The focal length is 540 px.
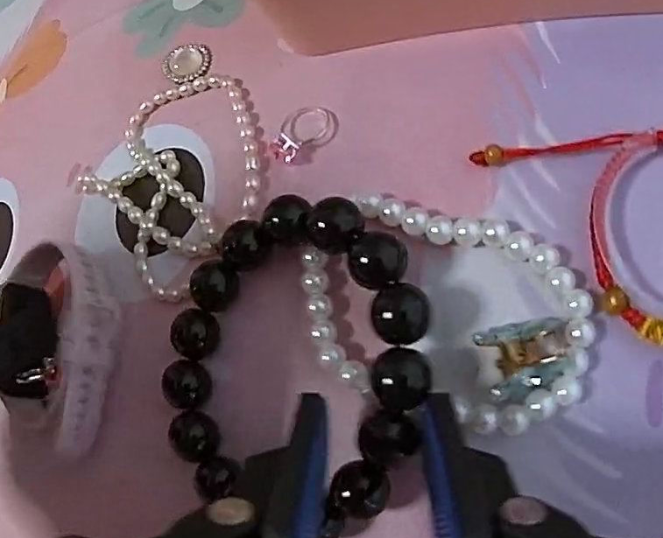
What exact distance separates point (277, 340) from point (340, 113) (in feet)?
0.243

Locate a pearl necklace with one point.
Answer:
[169, 184]

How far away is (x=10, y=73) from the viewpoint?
0.859ft

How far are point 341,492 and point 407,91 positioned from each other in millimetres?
118

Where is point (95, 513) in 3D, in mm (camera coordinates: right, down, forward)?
(-85, 86, 163)

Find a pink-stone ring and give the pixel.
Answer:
[305,129]

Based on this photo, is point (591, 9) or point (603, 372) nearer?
point (603, 372)

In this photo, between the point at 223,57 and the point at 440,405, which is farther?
the point at 223,57

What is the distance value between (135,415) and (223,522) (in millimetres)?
104

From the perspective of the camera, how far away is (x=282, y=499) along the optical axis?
81 mm

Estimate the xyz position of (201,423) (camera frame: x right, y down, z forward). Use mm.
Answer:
(-37, 44, 146)

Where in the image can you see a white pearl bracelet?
[484, 269]

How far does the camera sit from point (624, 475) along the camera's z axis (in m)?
0.111

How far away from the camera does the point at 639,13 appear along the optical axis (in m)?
0.139

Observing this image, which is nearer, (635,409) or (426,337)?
(635,409)

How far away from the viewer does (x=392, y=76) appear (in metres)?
0.164

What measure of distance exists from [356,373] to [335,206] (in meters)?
0.045

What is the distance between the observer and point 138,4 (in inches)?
8.97

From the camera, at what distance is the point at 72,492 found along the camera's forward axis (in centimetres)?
16.9

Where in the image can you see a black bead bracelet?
(283,314)

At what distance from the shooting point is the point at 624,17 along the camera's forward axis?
0.141 metres
